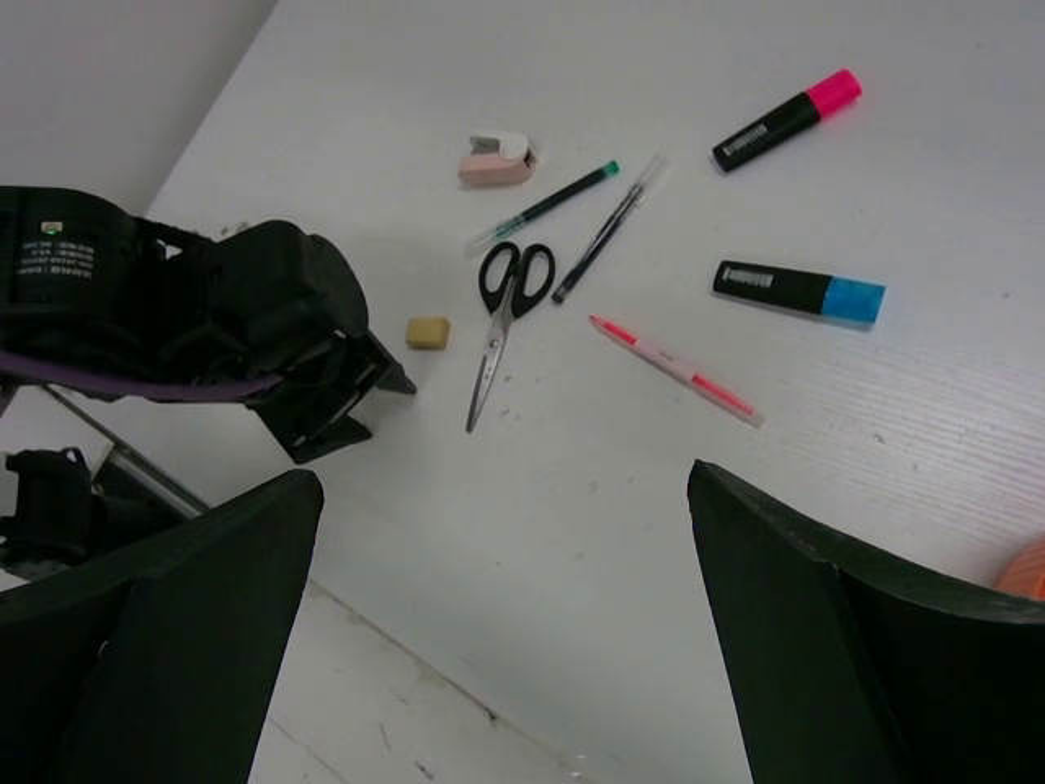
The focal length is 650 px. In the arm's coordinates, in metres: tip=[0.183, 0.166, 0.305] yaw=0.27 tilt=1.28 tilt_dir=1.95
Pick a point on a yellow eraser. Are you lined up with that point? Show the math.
Yellow eraser: pixel (426, 334)
Spot straight below the gripper: (687, 592)
Offset right in the picture ≈ -0.181 m
Offset up in the picture ≈ 0.205 m
Picture right, in the arm's axes = (cos(yaw), sin(yaw)) = (cos(0.27), sin(0.27)) = (0.964, 0.267)
Picture up, in the arm's axes = (-sin(yaw), cos(yaw)) = (-0.267, 0.964)
Move = offset right · picture right + offset up · picture up = -0.181 · (0.964, 0.267) + 0.205 · (-0.267, 0.964) = (-0.229, 0.149) m
New position = tip + move = (0.183, 0.166) + (-0.229, 0.149) = (-0.046, 0.315) m
Length of the move = √((-0.229)² + 0.149²) = 0.273 m
Lined up (within 0.02 m)? 0.273 ≥ 0.02, so no
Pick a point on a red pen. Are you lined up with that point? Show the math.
Red pen: pixel (670, 363)
Spot straight below the gripper: (687, 592)
Offset right in the picture ≈ 0.006 m (measured in the arm's xy plane; from this camera angle, the point appears left of the landing spot)
Offset up in the picture ≈ 0.148 m
Picture right, in the arm's axes = (cos(yaw), sin(yaw)) = (cos(0.27), sin(0.27)) = (0.964, 0.267)
Picture up, in the arm's axes = (-sin(yaw), cos(yaw)) = (-0.267, 0.964)
Move = offset right · picture right + offset up · picture up = 0.006 · (0.964, 0.267) + 0.148 · (-0.267, 0.964) = (-0.034, 0.144) m
New position = tip + move = (0.183, 0.166) + (-0.034, 0.144) = (0.149, 0.310) m
Length of the move = √((-0.034)² + 0.144²) = 0.148 m
Lined up (within 0.02 m)? 0.148 ≥ 0.02, so no
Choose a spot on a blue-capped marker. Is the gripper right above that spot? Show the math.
Blue-capped marker: pixel (807, 293)
Spot straight below the gripper: (687, 592)
Offset right in the picture ≈ 0.098 m
Offset up in the picture ≈ 0.177 m
Picture right, in the arm's axes = (cos(yaw), sin(yaw)) = (cos(0.27), sin(0.27)) = (0.964, 0.267)
Picture up, in the arm's axes = (-sin(yaw), cos(yaw)) = (-0.267, 0.964)
Move = offset right · picture right + offset up · picture up = 0.098 · (0.964, 0.267) + 0.177 · (-0.267, 0.964) = (0.047, 0.197) m
New position = tip + move = (0.183, 0.166) + (0.047, 0.197) = (0.230, 0.363) m
Length of the move = √(0.047² + 0.197²) = 0.203 m
Lined up (within 0.02 m)? 0.203 ≥ 0.02, so no
